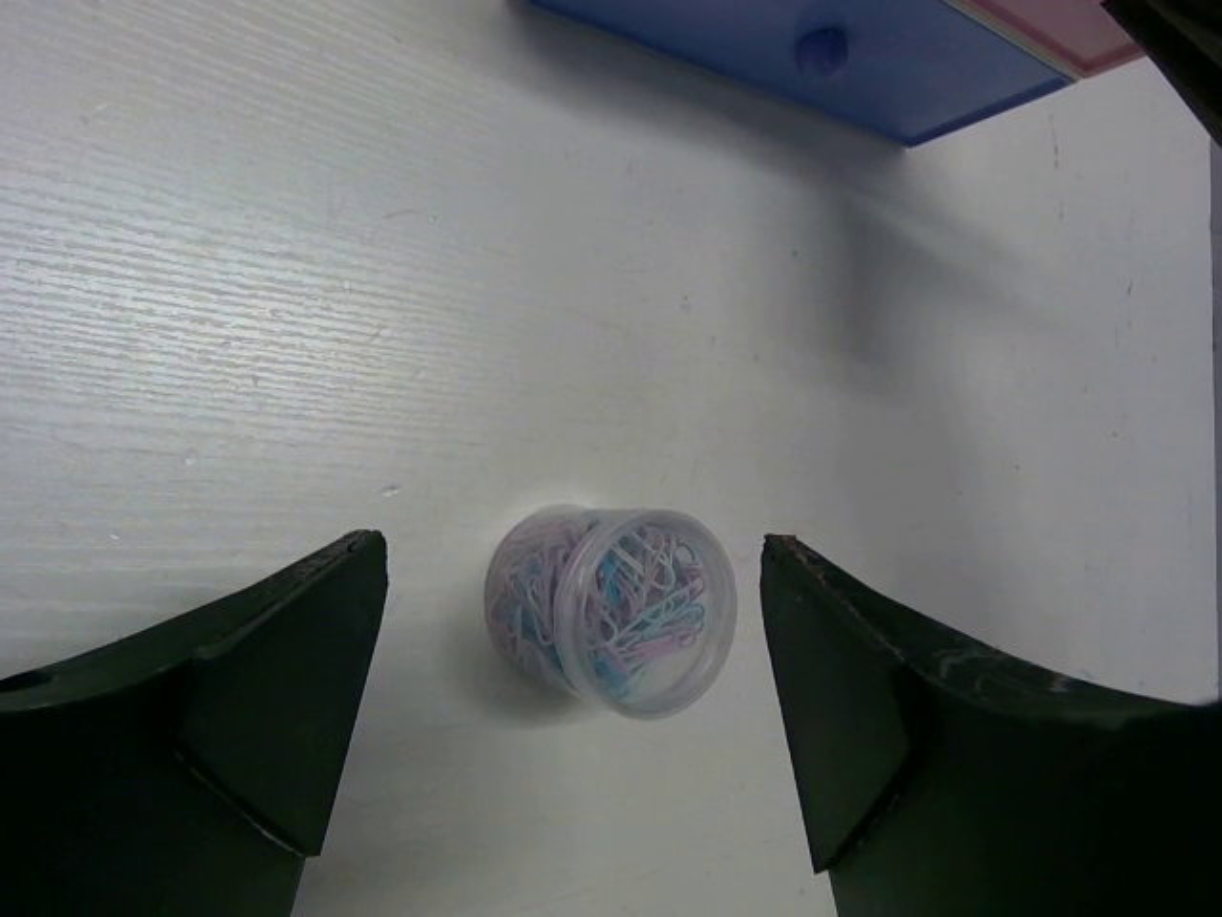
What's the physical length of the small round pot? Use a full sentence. The longest visible dimension of the small round pot is 7.7 cm.
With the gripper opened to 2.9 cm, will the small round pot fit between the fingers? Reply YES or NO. NO
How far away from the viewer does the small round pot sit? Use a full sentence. In camera coordinates, the small round pot has a depth of 20.8 cm.
